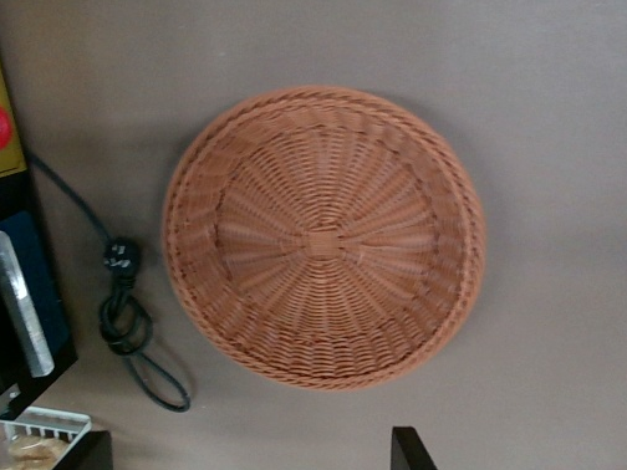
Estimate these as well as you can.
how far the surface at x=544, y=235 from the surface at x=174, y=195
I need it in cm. 35.0 centimeters
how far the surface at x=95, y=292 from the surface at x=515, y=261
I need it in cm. 46.0 centimeters
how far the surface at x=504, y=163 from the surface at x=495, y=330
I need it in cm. 17.5 centimeters
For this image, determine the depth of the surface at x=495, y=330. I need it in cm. 49.7 centimeters
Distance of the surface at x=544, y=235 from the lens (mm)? 457 millimeters
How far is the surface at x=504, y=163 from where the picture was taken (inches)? 17.4 inches
